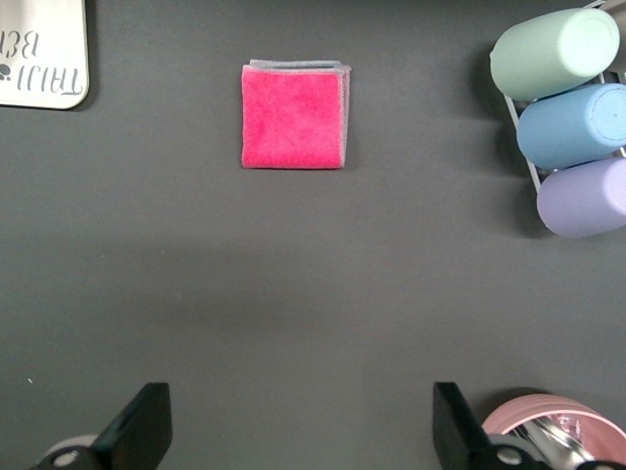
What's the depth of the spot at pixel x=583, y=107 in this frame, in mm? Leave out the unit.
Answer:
370
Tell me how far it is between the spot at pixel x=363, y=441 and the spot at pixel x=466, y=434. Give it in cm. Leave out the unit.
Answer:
56.0
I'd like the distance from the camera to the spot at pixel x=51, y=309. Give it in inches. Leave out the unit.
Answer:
24.0
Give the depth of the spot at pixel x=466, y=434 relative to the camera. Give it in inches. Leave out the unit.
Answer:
4.5
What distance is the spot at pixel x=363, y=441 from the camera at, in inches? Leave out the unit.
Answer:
24.4
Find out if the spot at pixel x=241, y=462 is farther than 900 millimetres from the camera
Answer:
No.
